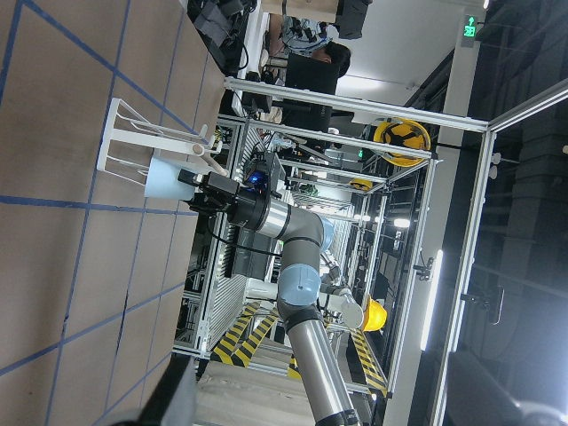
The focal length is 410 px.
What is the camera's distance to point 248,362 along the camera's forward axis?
2.152 meters

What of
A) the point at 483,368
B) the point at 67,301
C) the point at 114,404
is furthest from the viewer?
the point at 114,404

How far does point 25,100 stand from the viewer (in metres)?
0.515

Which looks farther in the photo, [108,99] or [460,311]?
[460,311]

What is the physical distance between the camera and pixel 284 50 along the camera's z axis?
261.6 cm

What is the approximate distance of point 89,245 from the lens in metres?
0.740

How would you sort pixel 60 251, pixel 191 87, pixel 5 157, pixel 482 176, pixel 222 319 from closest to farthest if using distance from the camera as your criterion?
pixel 5 157, pixel 60 251, pixel 191 87, pixel 482 176, pixel 222 319

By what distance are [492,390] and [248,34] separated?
210.0 centimetres

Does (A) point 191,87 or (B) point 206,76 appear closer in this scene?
(A) point 191,87

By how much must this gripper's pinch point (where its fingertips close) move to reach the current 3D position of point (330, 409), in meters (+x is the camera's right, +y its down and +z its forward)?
(0.063, 0.279, 0.549)

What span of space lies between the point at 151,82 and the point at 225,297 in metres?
1.672

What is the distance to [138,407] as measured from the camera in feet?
3.860

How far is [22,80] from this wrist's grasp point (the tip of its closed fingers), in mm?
530

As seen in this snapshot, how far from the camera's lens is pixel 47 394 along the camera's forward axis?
0.695 m

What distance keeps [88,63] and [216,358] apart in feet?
5.697

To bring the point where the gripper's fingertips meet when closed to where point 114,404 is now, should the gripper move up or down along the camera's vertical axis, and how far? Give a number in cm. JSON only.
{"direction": "down", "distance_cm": 40.7}

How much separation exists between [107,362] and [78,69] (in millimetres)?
632

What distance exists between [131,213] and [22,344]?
1.153 feet

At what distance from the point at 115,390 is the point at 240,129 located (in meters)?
1.358

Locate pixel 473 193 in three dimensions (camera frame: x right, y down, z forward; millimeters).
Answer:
(631, -70, 1390)

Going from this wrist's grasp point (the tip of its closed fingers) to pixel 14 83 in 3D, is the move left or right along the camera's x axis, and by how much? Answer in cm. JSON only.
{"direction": "left", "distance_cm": 33.9}

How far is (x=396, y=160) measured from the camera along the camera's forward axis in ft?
7.185

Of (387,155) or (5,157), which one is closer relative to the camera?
(5,157)

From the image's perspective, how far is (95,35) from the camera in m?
0.635

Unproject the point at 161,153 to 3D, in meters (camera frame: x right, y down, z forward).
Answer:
(-0.295, -0.143, 0.969)

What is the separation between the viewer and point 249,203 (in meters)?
0.747

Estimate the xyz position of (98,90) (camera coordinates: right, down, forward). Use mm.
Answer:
(-307, -202, 670)
